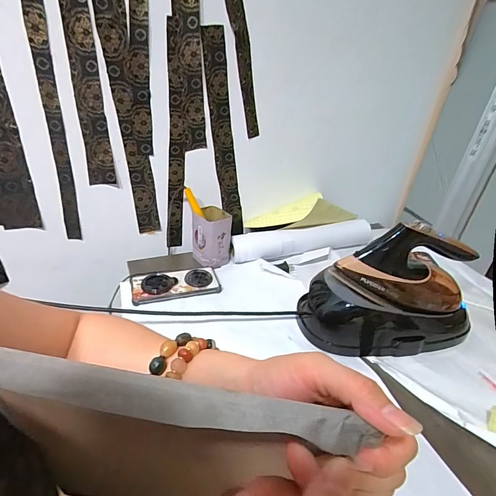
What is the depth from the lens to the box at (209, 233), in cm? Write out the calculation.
Edges: (212, 206), (212, 268)
True size across the view ≈ 13.5 cm
Size in pixels = 268 - 206 = 62 px
Focal length ≈ 350 px
Depth = focal length * true size / size in pixels = 350 * 13.5 / 62 = 76.2 cm
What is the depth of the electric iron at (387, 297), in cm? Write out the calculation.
Edges: (296, 309), (466, 309)
True size across the view ≈ 27.8 cm
Size in pixels = 466 - 296 = 170 px
Depth = focal length * true size / size in pixels = 350 * 27.8 / 170 = 57.2 cm
